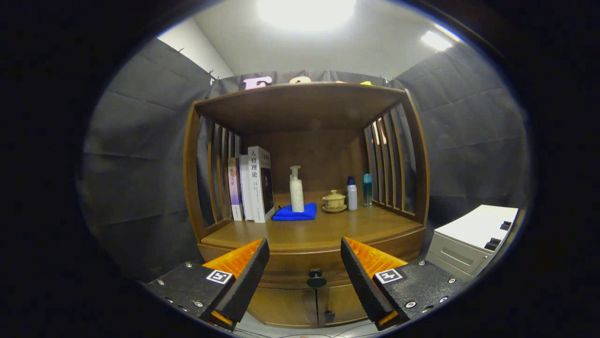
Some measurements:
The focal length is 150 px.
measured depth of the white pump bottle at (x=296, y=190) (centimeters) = 53.1
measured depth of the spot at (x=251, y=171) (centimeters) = 46.0
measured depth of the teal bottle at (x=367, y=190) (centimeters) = 55.2
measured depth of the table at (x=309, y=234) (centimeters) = 35.1
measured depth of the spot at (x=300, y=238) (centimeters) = 33.0
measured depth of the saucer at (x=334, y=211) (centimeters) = 51.7
